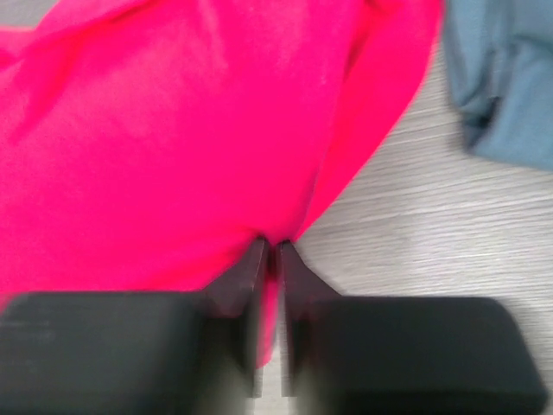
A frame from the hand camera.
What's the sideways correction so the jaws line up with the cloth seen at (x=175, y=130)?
2.5 inches to the left.
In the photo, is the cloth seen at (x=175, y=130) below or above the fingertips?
Above.
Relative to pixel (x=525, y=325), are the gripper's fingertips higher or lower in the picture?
Higher.
